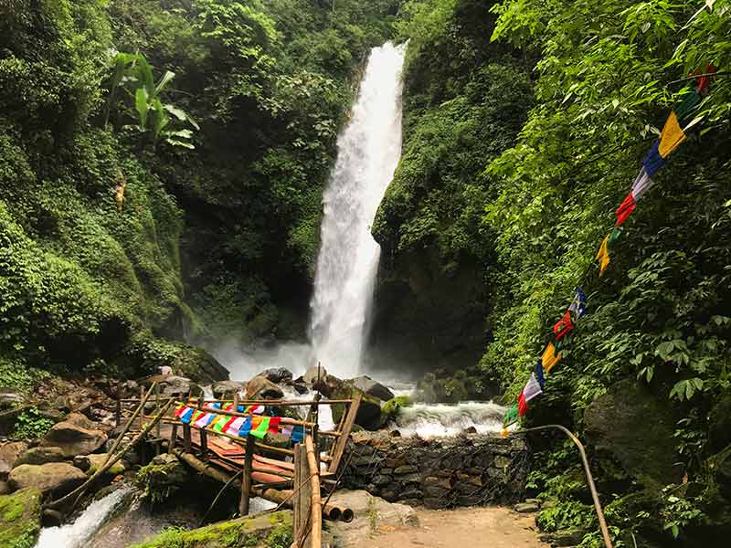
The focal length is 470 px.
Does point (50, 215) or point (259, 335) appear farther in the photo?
point (259, 335)

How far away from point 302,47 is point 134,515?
21.3 metres

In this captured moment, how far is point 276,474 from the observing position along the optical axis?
17.7ft

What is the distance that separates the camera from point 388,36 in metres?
24.8

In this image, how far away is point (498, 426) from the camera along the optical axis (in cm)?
916

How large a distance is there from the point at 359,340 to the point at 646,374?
1270cm

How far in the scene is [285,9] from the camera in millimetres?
23062

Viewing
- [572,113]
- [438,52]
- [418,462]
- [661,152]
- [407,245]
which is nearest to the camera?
[661,152]

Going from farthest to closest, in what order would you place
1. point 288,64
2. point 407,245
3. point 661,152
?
1. point 288,64
2. point 407,245
3. point 661,152

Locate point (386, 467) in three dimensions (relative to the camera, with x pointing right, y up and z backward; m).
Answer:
(0.33, -2.97, -7.23)

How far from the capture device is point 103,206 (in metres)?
13.2

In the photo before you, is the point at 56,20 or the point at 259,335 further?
the point at 259,335

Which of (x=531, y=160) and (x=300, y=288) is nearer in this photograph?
(x=531, y=160)

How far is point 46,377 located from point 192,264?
8827mm

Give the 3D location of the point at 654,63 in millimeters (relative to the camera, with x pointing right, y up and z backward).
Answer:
(2772, 2019, -4512)

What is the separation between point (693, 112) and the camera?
12.3ft

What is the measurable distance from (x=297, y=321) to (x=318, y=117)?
28.4 feet

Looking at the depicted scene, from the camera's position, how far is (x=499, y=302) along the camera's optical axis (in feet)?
37.9

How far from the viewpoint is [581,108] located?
4.86 m

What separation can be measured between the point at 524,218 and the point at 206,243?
1436cm

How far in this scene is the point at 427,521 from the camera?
6023 mm

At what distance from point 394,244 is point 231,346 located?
7530 mm

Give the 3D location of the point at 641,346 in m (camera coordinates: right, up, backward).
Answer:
(2.41, -0.63, -4.10)
